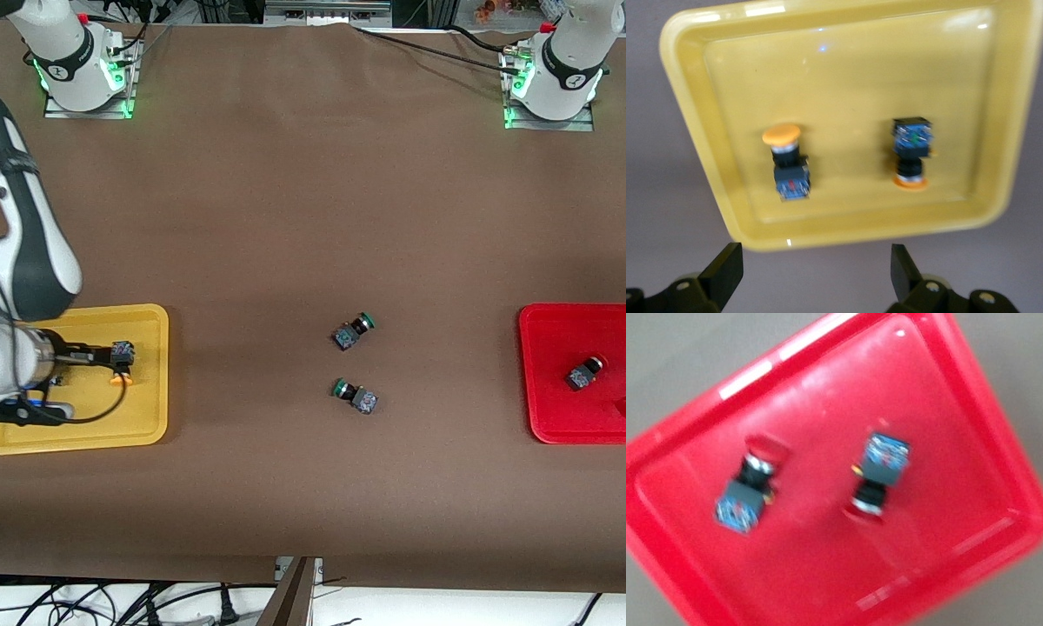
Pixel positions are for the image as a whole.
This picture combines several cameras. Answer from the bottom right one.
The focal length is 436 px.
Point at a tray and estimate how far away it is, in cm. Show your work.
Position in the image: (840, 580)
Edges: (665, 596), (992, 393)
Apparent size = √((992 − 665)² + (596 − 393)²) = 385 px
Actual size ≈ 33.1 cm
Depth = focal length × actual size / apparent size = 436 × 33.1 / 385 = 37.5 cm
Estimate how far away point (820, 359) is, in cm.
36.7
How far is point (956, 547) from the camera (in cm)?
41.2
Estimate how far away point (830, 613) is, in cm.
42.1
